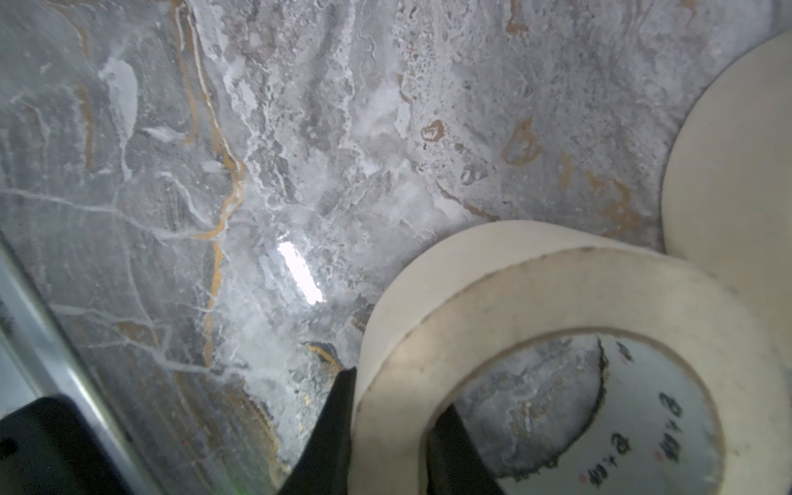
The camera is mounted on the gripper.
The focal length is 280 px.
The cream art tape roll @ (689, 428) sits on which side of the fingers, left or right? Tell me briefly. right
